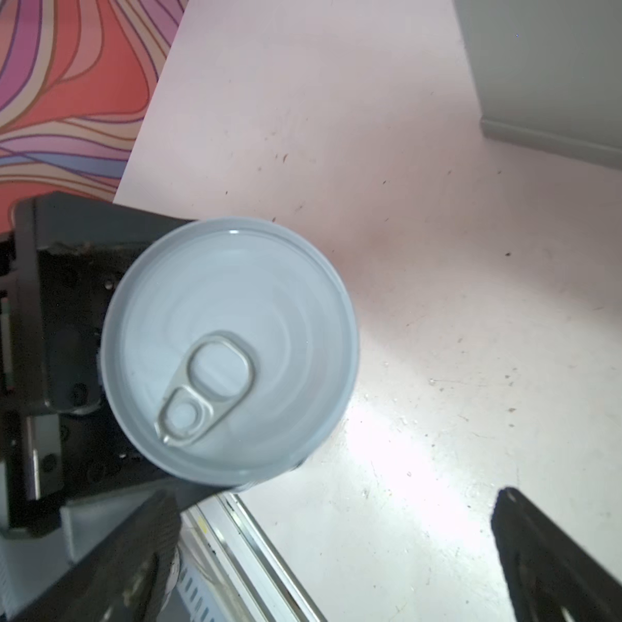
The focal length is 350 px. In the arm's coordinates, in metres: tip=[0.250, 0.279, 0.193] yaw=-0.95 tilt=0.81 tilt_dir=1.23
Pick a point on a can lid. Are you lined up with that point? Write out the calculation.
Can lid: pixel (229, 344)
Going straight down, the gripper lands at: (463, 424)
Offset right in the picture ≈ -0.030 m
Offset up in the picture ≈ 0.042 m
Picture right, in the arm's axes = (cos(yaw), sin(yaw)) = (cos(-0.95), sin(-0.95)) = (0.582, -0.813)
Picture up, in the arm's axes = (-sin(yaw), cos(yaw)) = (0.813, 0.582)
Move = offset right × picture right + offset up × picture up = -0.030 × (0.582, -0.813) + 0.042 × (0.813, 0.582) = (0.017, 0.049) m
Goal = tip + move = (0.250, 0.279) + (0.017, 0.049) = (0.267, 0.328) m
Distance to move = √(0.017² + 0.049²) = 0.052 m
Lined up (within 0.02 m)? 0.052 ≥ 0.02, so no
